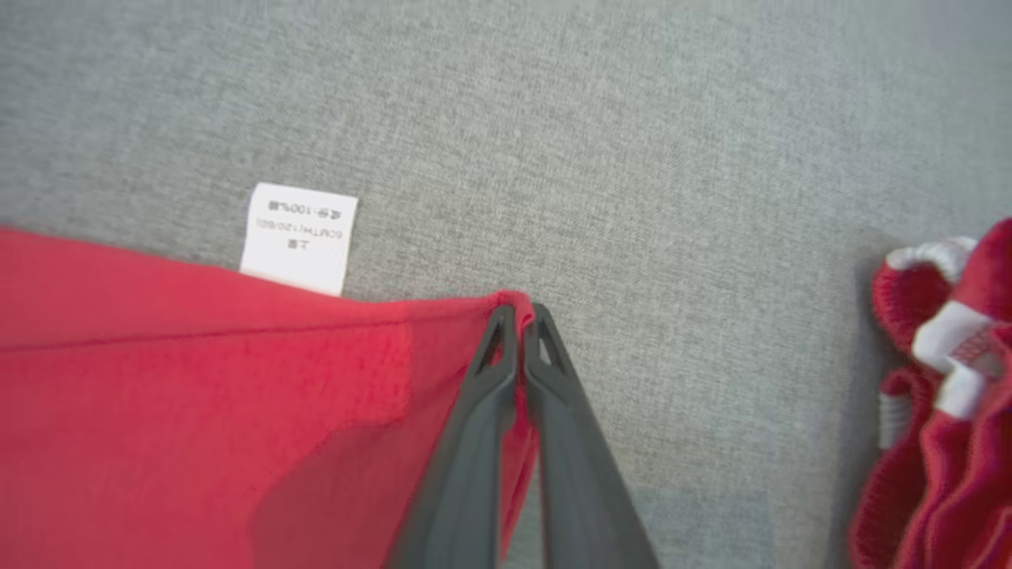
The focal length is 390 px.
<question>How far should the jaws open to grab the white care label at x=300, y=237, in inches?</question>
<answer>1.0 inches</answer>
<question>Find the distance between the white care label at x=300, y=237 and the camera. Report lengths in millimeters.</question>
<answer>102 millimeters</answer>
